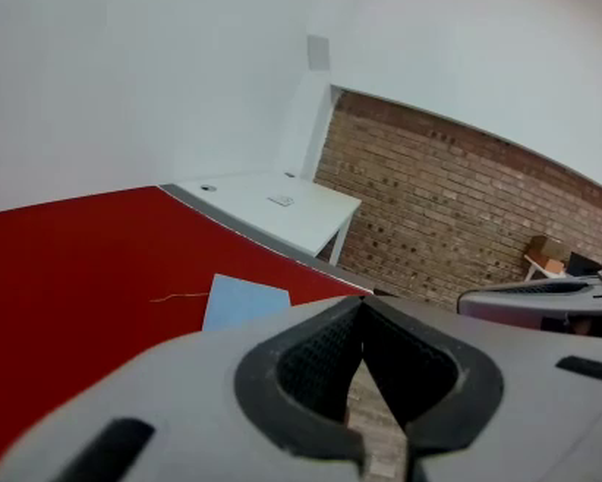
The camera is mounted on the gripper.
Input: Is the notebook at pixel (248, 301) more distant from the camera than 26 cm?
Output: yes
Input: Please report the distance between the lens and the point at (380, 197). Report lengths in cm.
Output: Close to 147.8 cm.
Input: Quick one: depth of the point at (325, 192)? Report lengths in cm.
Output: Approximately 127.6 cm.
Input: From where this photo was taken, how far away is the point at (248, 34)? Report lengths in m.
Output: It's roughly 0.697 m from the lens.
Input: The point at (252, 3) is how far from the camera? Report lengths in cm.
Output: 60.5 cm, roughly.
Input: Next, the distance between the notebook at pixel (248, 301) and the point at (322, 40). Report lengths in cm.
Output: Looks like 138.5 cm.
